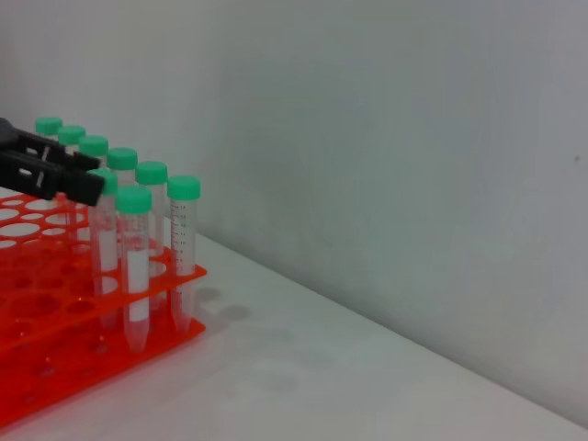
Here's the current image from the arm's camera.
The direct distance between the test tube located at 104,241 and point 88,288 works out to 4 cm.
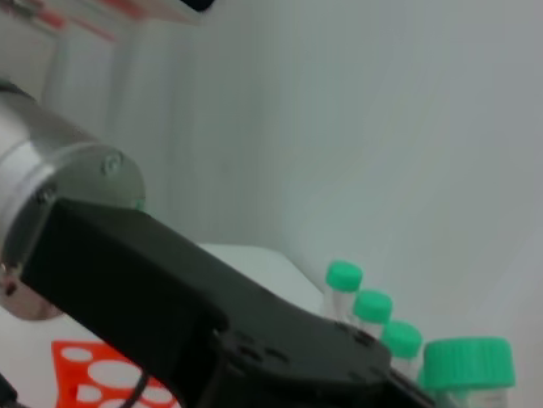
The direct distance between point 329,181 and point 428,333 works out to 18 cm.
